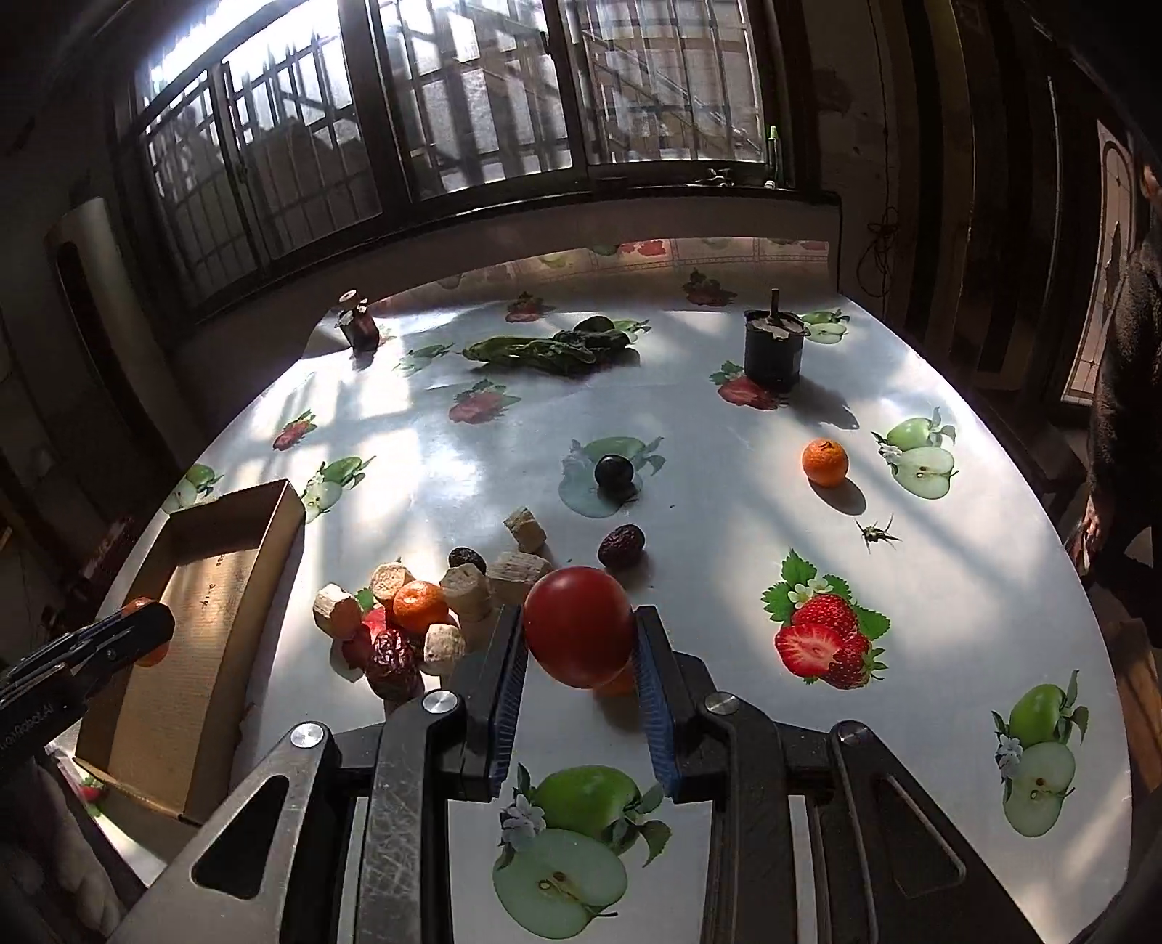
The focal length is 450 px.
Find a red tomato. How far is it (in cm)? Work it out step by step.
Location: (579, 614)
Edge pixels: (526, 638), (633, 617)
Size in the image = sqrt((633 - 526)^2 + (638 - 617)^2) = 109 px
Physical size: about 2.8 cm
Depth = focal length * physical size / size in the image = 450 * 2.8 / 109 = 11.6 cm
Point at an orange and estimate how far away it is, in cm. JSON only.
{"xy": [825, 460], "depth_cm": 27.0}
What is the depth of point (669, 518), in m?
0.287
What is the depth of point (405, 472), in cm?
37.0
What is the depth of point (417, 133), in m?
0.987
